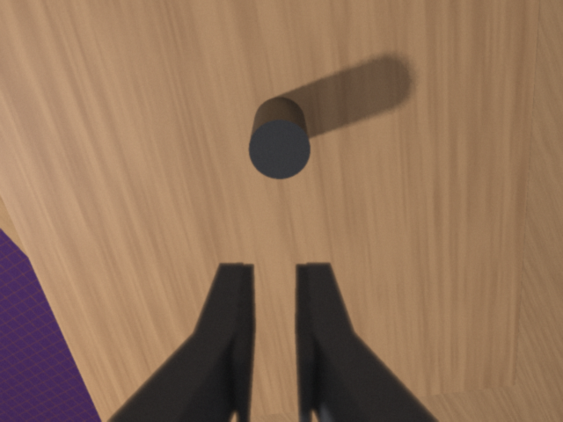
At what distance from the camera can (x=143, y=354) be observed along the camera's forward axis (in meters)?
0.30

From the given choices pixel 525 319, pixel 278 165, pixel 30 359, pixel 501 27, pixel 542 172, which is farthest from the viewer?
pixel 30 359

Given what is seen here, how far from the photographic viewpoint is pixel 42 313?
1058 mm

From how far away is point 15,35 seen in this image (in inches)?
8.68

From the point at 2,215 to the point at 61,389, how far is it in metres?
1.07

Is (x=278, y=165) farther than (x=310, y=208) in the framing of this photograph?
No

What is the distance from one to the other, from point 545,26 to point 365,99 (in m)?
0.09

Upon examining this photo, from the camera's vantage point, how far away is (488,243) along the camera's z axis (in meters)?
0.27

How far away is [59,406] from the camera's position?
1.18 meters

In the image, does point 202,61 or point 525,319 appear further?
point 525,319

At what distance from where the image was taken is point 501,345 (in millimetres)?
300

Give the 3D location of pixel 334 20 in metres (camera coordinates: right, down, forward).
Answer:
(0.025, -0.089, 0.218)

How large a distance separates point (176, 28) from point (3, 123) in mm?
102

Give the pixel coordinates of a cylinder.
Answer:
[279,139]

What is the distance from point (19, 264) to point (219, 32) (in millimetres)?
967

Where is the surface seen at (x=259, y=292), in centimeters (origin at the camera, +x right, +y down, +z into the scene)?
(-1.3, 4.9, 28.2)

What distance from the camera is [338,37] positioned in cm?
22.1

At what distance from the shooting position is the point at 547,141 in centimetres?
24.4
